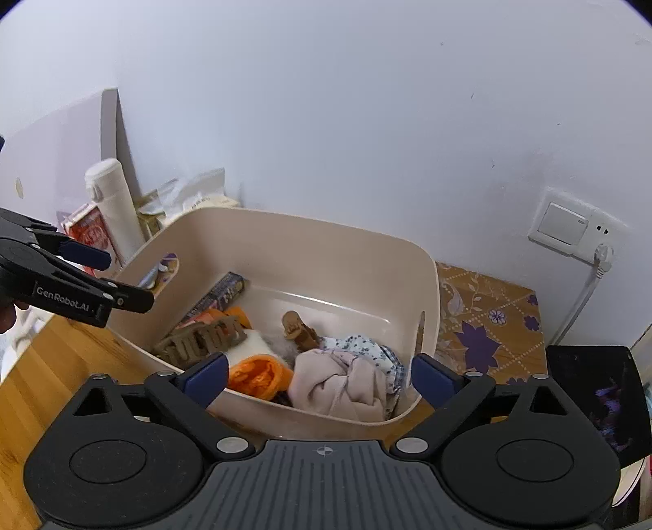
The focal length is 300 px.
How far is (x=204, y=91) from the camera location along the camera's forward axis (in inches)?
15.42

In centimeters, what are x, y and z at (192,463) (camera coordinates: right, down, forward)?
(-2.5, 3.4, 5.0)

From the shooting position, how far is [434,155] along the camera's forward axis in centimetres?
35.3

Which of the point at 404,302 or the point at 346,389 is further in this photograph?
the point at 404,302

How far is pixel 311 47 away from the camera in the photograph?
30.8 centimetres

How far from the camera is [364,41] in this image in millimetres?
284

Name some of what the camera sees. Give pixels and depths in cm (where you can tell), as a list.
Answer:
- pink cloth (342, 387): 21.3 cm
- wooden table (49, 367)

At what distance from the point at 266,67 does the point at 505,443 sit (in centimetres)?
46.6

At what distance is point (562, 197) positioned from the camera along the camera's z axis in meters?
0.304

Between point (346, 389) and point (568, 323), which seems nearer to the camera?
point (346, 389)

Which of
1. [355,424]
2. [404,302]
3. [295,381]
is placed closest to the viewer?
[355,424]

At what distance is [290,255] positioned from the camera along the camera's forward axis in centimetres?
35.4

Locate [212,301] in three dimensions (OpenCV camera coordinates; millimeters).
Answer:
(-128, 13, 355)

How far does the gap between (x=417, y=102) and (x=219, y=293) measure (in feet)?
1.128

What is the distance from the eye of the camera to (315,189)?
452 millimetres

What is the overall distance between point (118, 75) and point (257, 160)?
376mm

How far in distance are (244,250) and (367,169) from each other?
0.659ft

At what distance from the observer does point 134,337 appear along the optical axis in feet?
0.919
